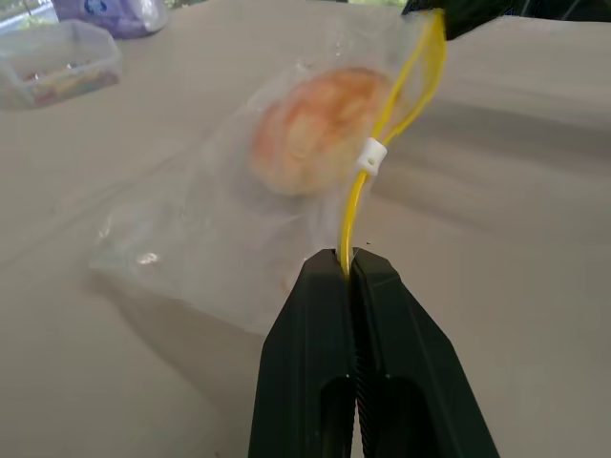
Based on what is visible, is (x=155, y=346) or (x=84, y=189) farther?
(x=84, y=189)

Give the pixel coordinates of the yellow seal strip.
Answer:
(351, 212)

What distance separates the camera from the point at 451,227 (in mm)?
188

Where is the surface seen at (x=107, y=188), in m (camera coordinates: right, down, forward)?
(-0.113, -0.025, 0.213)

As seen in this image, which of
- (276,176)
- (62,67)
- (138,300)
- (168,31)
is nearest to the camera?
(138,300)

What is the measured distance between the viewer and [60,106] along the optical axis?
31.5 centimetres

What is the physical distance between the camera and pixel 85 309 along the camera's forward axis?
15.2cm

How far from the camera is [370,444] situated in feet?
0.222

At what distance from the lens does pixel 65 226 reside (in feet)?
0.618

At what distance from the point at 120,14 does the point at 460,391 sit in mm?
551

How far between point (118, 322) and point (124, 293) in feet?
0.048

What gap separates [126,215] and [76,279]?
0.141 feet

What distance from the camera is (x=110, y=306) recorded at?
154 millimetres

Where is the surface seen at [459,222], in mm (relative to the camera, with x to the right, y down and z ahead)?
(77, -5, 190)

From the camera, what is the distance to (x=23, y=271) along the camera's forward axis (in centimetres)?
16.6

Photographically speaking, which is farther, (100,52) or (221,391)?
(100,52)

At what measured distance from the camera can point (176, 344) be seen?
0.143 m

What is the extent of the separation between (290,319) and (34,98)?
0.361 meters

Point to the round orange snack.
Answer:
(321, 129)
